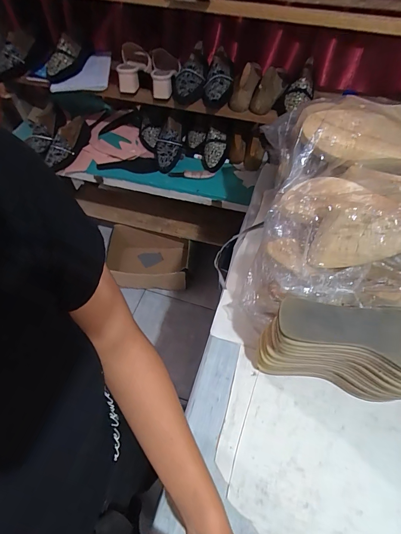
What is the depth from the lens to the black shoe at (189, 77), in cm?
93.2
